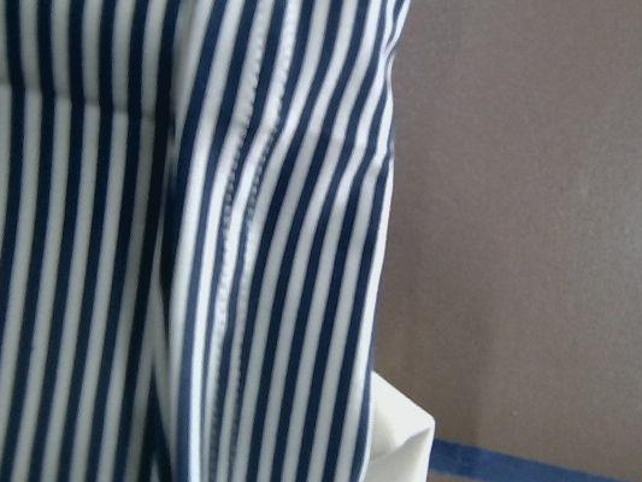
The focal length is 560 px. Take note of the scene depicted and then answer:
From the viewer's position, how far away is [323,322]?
0.475 ft

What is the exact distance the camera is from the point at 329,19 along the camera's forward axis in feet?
0.465

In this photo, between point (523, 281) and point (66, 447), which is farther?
point (523, 281)

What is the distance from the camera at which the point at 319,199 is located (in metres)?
0.146

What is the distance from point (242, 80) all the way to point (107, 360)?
3.00 inches

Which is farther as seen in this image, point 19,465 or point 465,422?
point 465,422

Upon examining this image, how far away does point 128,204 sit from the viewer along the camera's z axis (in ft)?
0.449

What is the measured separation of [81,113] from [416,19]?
0.094m

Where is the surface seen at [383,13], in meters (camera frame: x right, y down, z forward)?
(0.017, -0.060, 0.148)

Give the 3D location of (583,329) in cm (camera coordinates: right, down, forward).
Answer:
(8.4, 2.8, 17.8)

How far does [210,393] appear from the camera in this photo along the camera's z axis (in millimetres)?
139

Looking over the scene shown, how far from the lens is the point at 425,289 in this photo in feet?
0.531

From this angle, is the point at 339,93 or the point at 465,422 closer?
the point at 339,93

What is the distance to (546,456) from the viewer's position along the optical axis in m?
0.174

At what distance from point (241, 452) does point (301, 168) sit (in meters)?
0.074

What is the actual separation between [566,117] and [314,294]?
0.323 feet

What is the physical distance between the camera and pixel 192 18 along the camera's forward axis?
0.133 m

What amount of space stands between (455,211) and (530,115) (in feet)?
0.127

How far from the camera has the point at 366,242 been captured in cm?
14.8

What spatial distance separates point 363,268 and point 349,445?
0.154ft

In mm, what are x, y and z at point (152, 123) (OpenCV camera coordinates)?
(-42, -29, 138)
